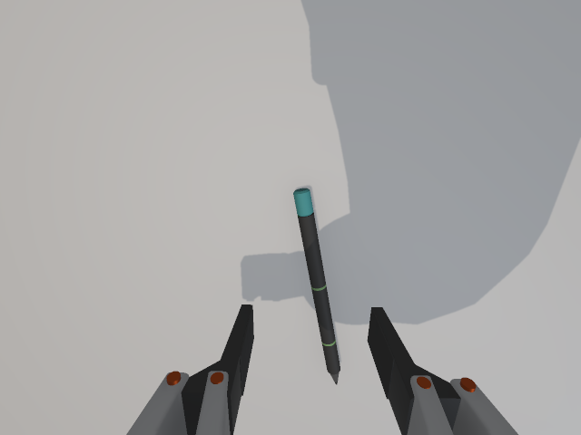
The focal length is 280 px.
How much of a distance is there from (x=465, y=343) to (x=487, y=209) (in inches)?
3.73

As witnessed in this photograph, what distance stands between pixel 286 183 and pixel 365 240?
0.057m

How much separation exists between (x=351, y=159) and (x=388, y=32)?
6.1 centimetres

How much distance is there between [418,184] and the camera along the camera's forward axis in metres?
0.155

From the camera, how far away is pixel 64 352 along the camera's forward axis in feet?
0.601

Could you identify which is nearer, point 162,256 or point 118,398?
point 162,256

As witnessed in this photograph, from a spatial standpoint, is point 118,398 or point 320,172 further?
point 118,398

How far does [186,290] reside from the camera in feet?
0.562

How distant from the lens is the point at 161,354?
0.186 metres

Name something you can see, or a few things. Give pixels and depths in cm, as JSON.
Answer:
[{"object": "pen", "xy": [317, 279], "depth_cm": 16.1}]

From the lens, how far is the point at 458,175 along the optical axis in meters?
0.154

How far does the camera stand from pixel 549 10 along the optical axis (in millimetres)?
130

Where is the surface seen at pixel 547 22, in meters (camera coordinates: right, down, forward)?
(0.121, -0.092, 0.132)

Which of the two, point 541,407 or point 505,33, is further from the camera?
point 541,407

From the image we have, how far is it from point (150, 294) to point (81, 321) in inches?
1.94

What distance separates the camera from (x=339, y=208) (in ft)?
0.518

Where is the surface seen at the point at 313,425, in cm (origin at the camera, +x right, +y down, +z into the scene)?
(1.7, 15.7, 21.1)

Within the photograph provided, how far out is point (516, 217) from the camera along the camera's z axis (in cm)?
16.2
